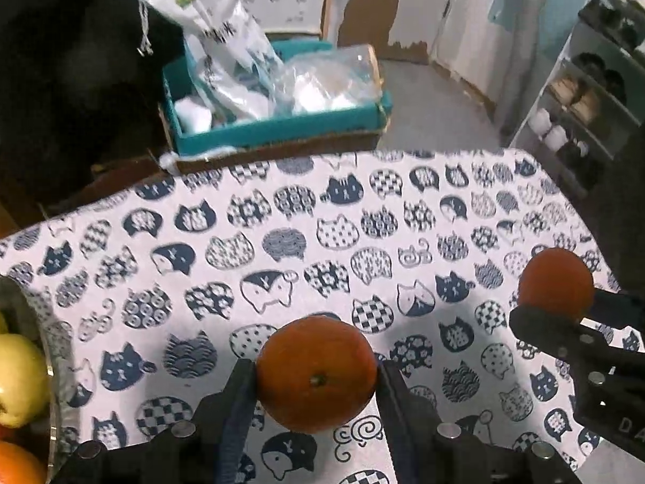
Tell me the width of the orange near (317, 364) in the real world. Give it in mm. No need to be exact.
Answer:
43 mm
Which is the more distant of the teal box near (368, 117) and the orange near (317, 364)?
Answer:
The teal box
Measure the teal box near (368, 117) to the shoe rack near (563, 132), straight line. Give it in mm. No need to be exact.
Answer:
881 mm
